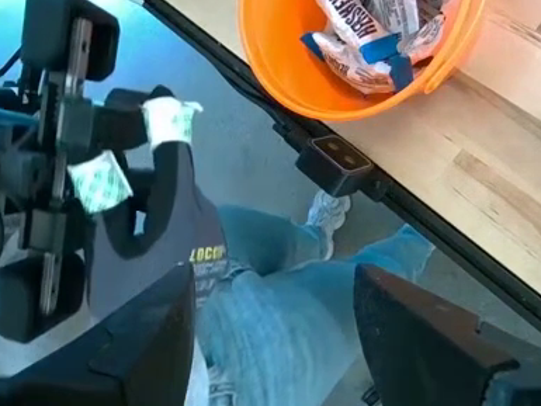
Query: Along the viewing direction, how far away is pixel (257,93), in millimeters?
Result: 445
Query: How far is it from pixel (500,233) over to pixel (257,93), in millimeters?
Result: 243
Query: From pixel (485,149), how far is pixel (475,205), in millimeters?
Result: 42
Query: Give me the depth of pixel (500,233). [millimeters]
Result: 348
